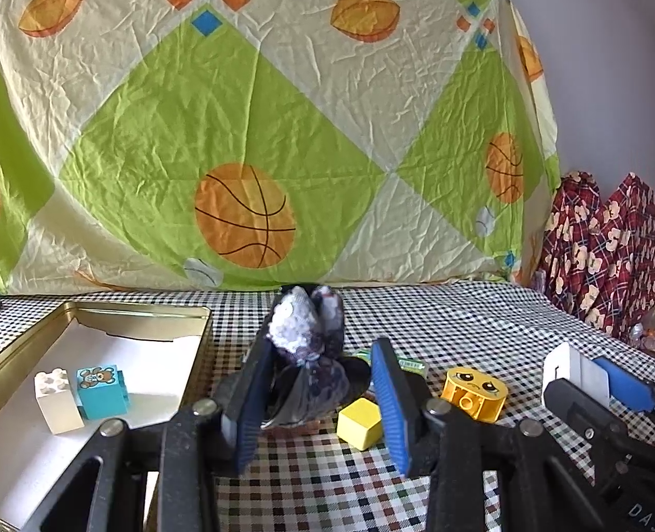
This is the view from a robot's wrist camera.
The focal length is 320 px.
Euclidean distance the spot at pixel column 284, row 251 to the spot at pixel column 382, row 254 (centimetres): 17.5
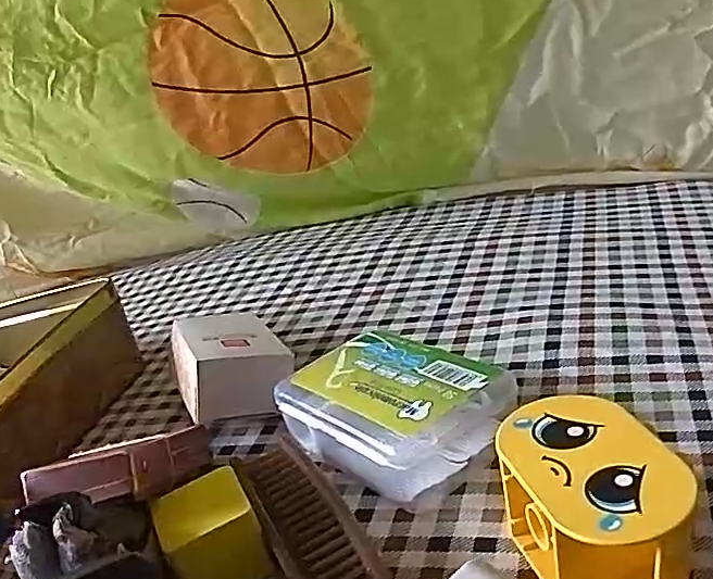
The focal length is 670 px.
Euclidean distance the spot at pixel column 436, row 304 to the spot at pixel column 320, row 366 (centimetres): 10.2
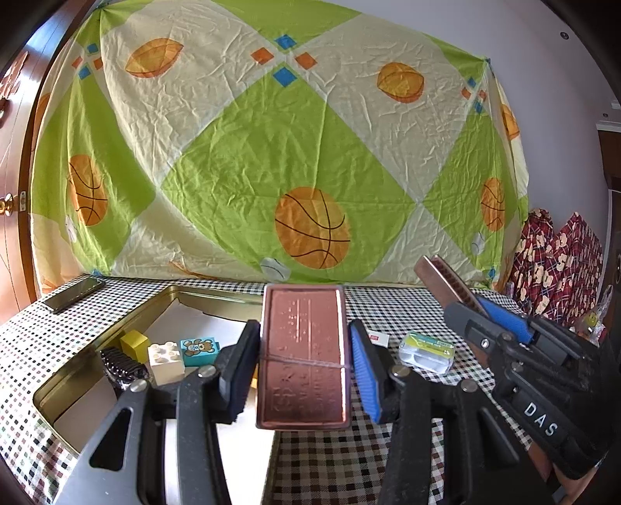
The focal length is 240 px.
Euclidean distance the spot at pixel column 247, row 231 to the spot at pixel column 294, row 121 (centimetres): 22.8
